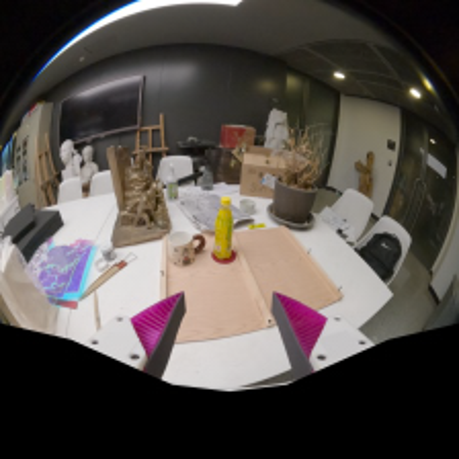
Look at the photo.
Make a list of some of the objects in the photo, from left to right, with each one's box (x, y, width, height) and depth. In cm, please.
1. white bust sculpture: [80, 145, 18, 39], 177.1 cm
2. white chair: [90, 170, 23, 27], 136.3 cm
3. wooden board: [107, 145, 24, 64], 65.6 cm
4. bronze statue: [121, 150, 49, 80], 75.9 cm
5. white chair: [156, 156, 37, 28], 183.1 cm
6. ceramic mug: [168, 232, 37, 34], 55.8 cm
7. yellow bottle: [213, 197, 21, 63], 56.4 cm
8. cardboard box: [219, 125, 37, 23], 208.9 cm
9. cardboard box: [240, 148, 45, 51], 106.6 cm
10. white chair: [332, 189, 41, 51], 143.1 cm

